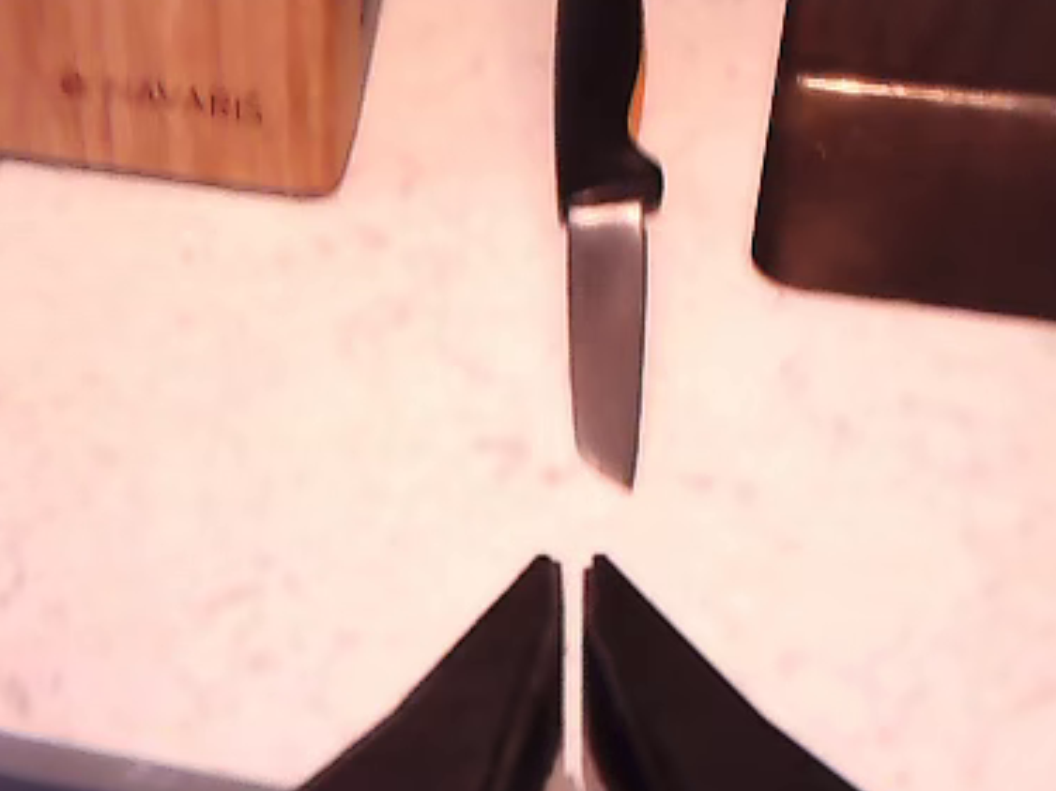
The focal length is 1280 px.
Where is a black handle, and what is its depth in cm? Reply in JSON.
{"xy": [604, 167], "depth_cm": 29.9}
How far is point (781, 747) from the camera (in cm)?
9.1
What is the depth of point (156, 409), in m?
0.26
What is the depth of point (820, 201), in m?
0.64
